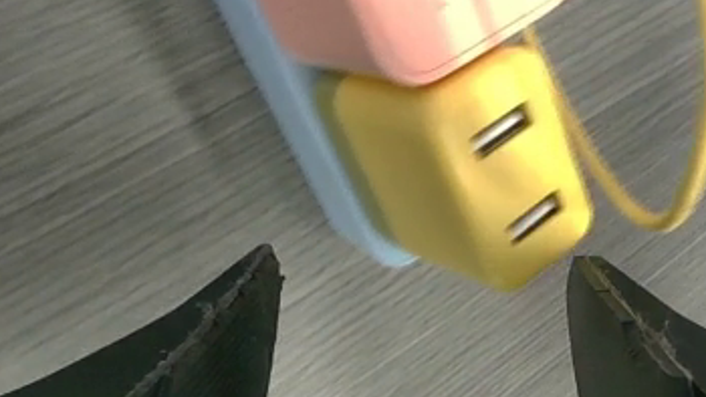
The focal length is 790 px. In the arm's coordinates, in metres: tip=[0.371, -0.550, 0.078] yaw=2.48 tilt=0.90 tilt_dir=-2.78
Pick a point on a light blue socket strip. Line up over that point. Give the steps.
Light blue socket strip: at (331, 182)
Going straight down, the gripper lands at: (430, 268)
Gap right in the picture ≈ -0.004 m
Gap up in the picture ≈ 0.012 m
Picture right, in the arm's axes = (cos(yaw), sin(yaw)) = (cos(2.48), sin(2.48)) = (-0.789, 0.614)
Picture up, in the arm's axes = (-sin(yaw), cos(yaw)) = (-0.614, -0.789)
Move = gap right × picture right + gap up × picture up = -0.004 × (-0.789, 0.614) + 0.012 × (-0.614, -0.789) = (-0.004, -0.012) m
New position = tip + move = (0.371, -0.550) + (-0.004, -0.012) = (0.367, -0.562) m
Length of the move = √((-0.004)² + (-0.012)²) = 0.013 m
Already lined up (within 0.02 m)? 0.013 < 0.02, so yes
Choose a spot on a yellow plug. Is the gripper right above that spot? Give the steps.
Yellow plug: at (460, 158)
Going straight down, the gripper lands at: (430, 268)
Gap right in the picture ≈ -0.006 m (measured parallel to the ground, though from here the point appears right of the landing spot)
Gap up in the picture ≈ 0.024 m
Picture right, in the arm's axes = (cos(yaw), sin(yaw)) = (cos(2.48), sin(2.48)) = (-0.789, 0.614)
Picture up, in the arm's axes = (-sin(yaw), cos(yaw)) = (-0.614, -0.789)
Move = gap right × picture right + gap up × picture up = -0.006 × (-0.789, 0.614) + 0.024 × (-0.614, -0.789) = (-0.010, -0.023) m
New position = tip + move = (0.371, -0.550) + (-0.010, -0.023) = (0.361, -0.573) m
Length of the move = √((-0.010)² + (-0.023)²) = 0.025 m
Lined up (within 0.02 m)? 0.025 ≥ 0.02, so no
